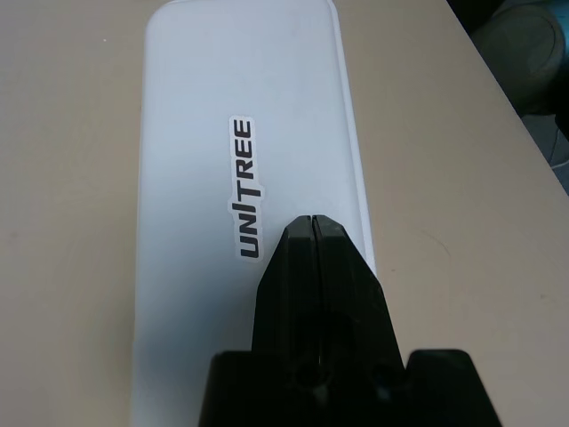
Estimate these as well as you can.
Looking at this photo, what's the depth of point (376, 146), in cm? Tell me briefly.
It's 15.7 centimeters away.

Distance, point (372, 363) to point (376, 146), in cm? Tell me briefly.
~11.2 centimeters

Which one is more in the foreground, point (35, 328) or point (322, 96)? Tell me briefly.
Point (35, 328), by the look of it.

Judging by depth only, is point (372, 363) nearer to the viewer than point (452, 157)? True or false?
true

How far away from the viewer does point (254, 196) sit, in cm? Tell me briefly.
About 13.0 centimeters.

